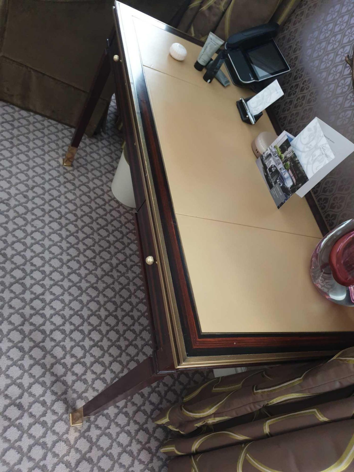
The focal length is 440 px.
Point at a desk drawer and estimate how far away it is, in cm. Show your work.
Location: (152, 278)
Opposite edges: (143, 203), (169, 361)
Apparent size = √((169 − 143)² + (361 − 203)²) = 160 px
True size ≈ 41.3 cm
Depth = focal length × true size / apparent size = 440 × 41.3 / 160 = 113.6 cm
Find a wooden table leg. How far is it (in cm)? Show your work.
Location: (89, 107)
Opposite edges: (66, 165), (107, 49)
Apparent size = √((107 − 66)² + (165 − 49)²) = 123 px
True size ≈ 48.9 cm
Depth = focal length × true size / apparent size = 440 × 48.9 / 123 = 174.9 cm
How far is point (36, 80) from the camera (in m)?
1.874
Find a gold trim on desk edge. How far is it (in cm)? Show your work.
Location: (147, 192)
Opposite edges: (118, 8), (178, 365)
Apparent size = √((178 − 118)² + (365 − 8)²) = 362 px
True size ≈ 95.3 cm
Depth = focal length × true size / apparent size = 440 × 95.3 / 362 = 115.8 cm
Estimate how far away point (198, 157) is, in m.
1.280
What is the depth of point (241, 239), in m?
1.200
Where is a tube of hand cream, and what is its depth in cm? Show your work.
Location: (208, 51)
Opposite edges: (197, 70), (217, 36)
Apparent size = √((217 − 197)² + (70 − 36)²) = 39 px
True size ≈ 13.0 cm
Depth = focal length × true size / apparent size = 440 × 13.0 / 39 = 146.7 cm
